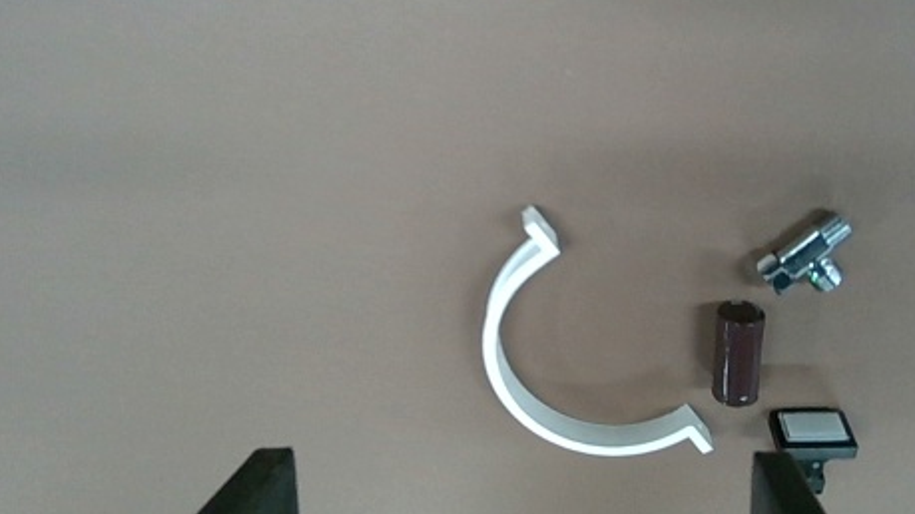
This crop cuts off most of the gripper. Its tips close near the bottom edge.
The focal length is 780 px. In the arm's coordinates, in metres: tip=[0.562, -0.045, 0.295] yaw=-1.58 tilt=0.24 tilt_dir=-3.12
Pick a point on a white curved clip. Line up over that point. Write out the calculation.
White curved clip: pixel (531, 407)
Going straight down, the gripper lands at: (550, 145)
Gap right in the image ≈ -0.017 m
Gap up in the image ≈ -0.173 m
Image right, in the arm's axes = (cos(yaw), sin(yaw)) = (cos(-1.58), sin(-1.58)) = (-0.009, -1.000)
Image up, in the arm's axes = (-sin(yaw), cos(yaw)) = (1.000, -0.009)
Move = gap right * image right + gap up * image up = -0.017 * (-0.009, -1.000) + (-0.173) * (1.000, -0.009) = (-0.173, 0.019) m
Goal = tip + move = (0.562, -0.045) + (-0.173, 0.019) = (0.389, -0.026) m
Distance to move = sqrt((-0.173)^2 + 0.019^2) = 0.174 m
Lined up already (within 0.02 m)? 0.174 >= 0.02, so no
